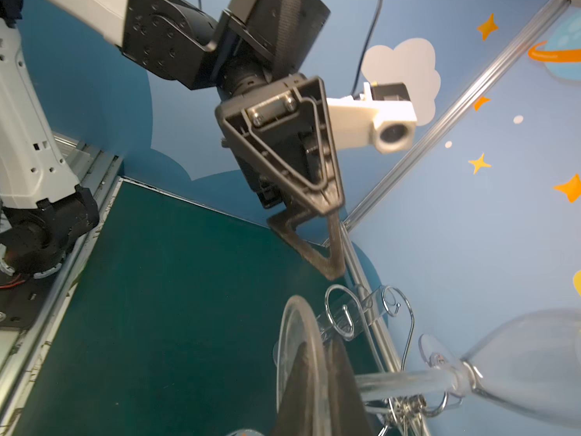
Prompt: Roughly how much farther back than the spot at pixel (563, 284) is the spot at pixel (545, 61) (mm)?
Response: 118 mm.

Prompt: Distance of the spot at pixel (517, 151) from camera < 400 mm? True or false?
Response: False.

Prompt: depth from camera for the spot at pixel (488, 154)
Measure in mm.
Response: 653 mm.

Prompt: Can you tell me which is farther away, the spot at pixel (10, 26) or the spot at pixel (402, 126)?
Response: The spot at pixel (10, 26).

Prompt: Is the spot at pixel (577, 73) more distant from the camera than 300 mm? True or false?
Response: True.

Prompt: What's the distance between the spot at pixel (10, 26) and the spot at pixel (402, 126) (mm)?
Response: 415 mm.

